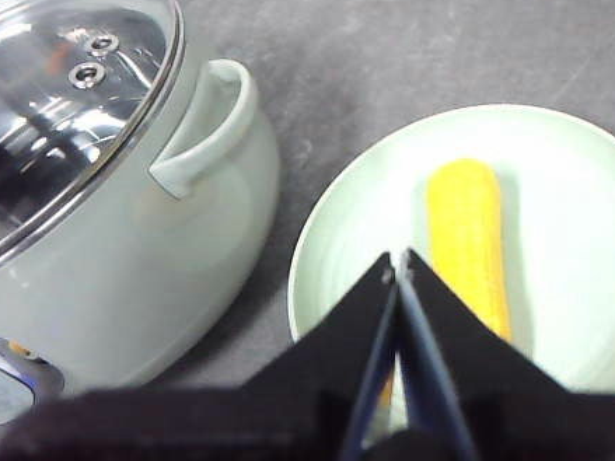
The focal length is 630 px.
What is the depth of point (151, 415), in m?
0.054
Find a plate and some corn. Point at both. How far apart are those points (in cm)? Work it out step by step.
Plate: pixel (591, 234), depth ≈ 33.0 cm
Corn: pixel (464, 189), depth ≈ 33.0 cm
Difference in the image plane ≈ 7.1 cm
Depth difference = 33.0 − 33.0 = 0.0 cm
Straight-line distance = √(difference in the image plane² + depth difference²) = √(7.1² + 0.0²) = 7.1 cm
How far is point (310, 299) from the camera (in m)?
0.342
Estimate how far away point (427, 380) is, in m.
0.093
